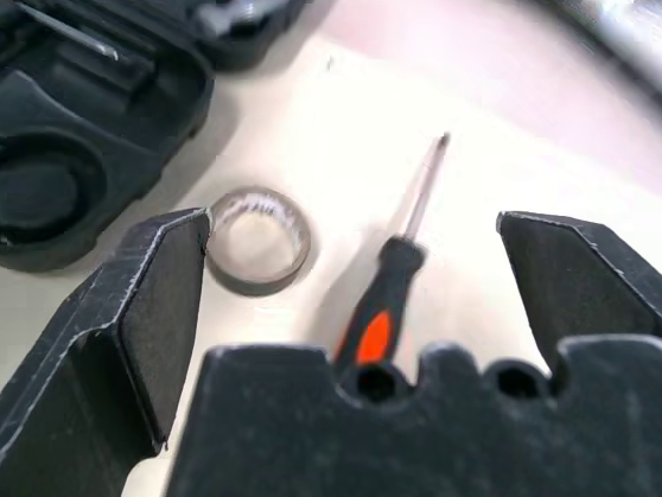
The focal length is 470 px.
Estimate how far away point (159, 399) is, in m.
0.07
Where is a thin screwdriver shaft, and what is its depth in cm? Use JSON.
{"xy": [46, 17], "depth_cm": 23.6}
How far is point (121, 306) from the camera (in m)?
0.06
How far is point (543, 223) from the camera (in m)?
0.09
